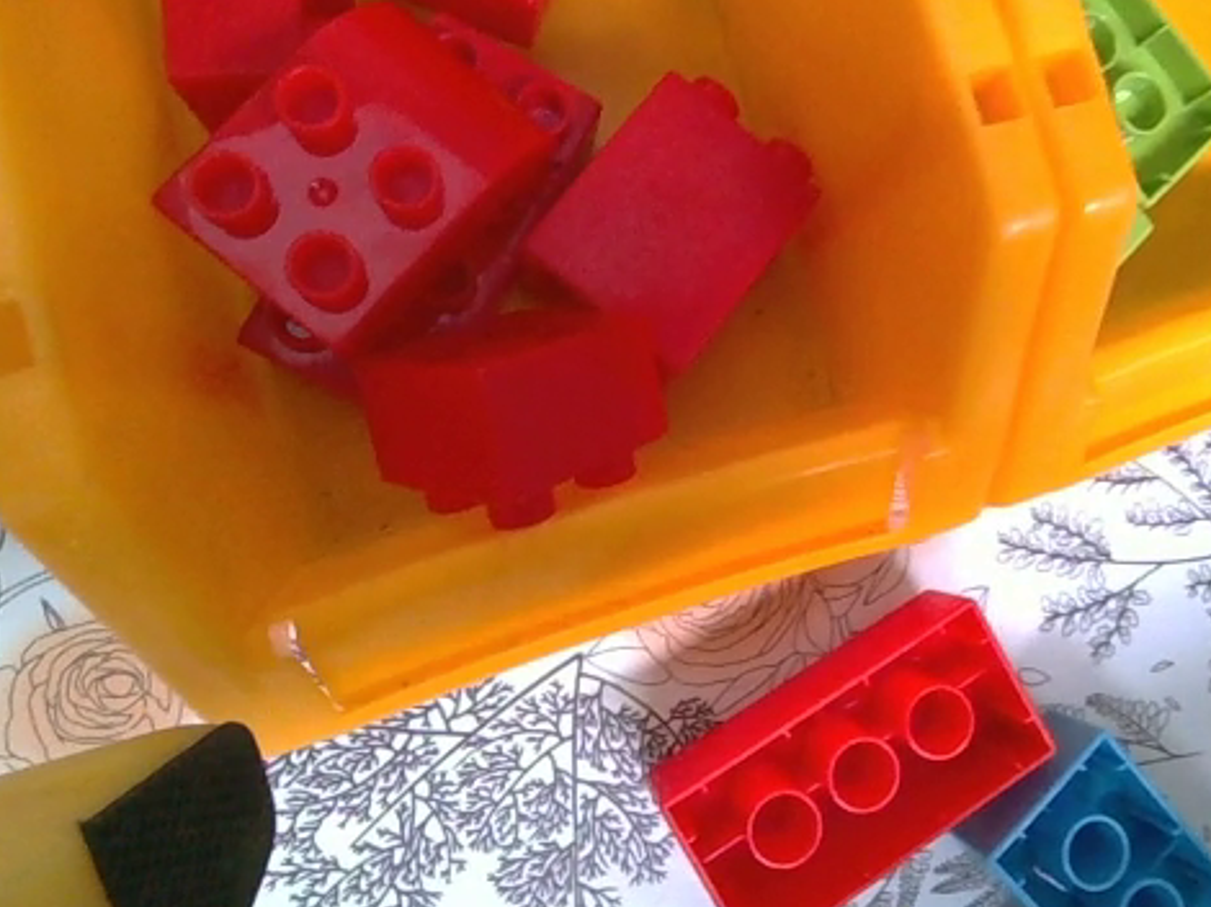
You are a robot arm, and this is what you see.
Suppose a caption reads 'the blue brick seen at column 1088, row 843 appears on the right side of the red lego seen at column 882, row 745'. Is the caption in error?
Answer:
no
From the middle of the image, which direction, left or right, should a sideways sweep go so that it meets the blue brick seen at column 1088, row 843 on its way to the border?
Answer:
right
